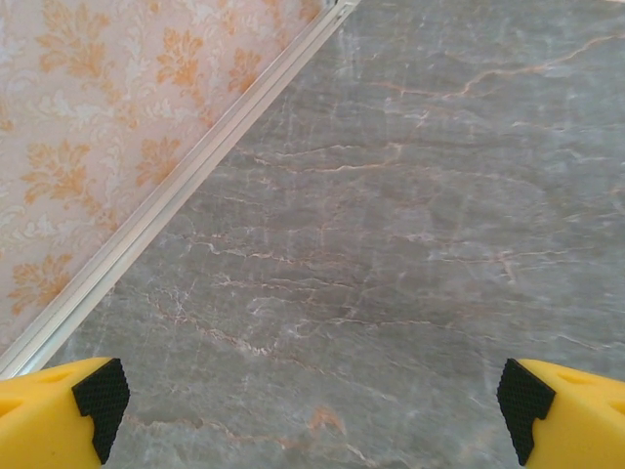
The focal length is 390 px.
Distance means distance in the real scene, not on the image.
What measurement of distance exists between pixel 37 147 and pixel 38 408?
10.17 inches

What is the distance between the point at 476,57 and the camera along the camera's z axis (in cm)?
33.4

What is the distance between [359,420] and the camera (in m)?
0.202

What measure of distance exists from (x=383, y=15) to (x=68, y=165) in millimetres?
324

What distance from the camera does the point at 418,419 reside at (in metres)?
0.198

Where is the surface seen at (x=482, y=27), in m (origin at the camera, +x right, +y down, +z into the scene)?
(0.163, -0.193, 0.353)

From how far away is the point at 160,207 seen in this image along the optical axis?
300 mm

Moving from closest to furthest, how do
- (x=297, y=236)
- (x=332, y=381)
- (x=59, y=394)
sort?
(x=59, y=394) → (x=332, y=381) → (x=297, y=236)

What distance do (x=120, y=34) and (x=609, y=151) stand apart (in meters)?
0.361

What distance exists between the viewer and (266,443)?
0.666ft

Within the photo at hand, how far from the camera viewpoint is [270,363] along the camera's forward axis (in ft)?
0.734

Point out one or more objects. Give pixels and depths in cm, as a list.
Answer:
- wall rail (177, 195): 30.2 cm

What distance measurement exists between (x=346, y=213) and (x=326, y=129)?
0.085m

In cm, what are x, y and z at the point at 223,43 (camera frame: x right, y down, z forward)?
(-8.3, -18.7, 37.3)

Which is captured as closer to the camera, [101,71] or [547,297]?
[547,297]

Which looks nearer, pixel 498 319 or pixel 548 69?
pixel 498 319

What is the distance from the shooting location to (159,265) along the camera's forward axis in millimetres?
271

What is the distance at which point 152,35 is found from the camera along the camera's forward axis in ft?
1.006
